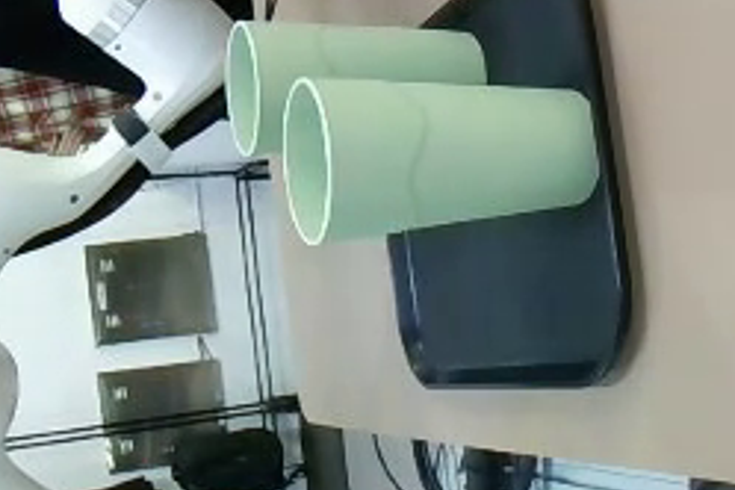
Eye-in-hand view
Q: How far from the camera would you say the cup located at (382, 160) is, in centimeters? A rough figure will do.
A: 51 centimeters
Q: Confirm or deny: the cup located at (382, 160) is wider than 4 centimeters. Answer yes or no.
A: Yes
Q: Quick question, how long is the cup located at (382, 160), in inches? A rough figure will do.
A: 7 inches
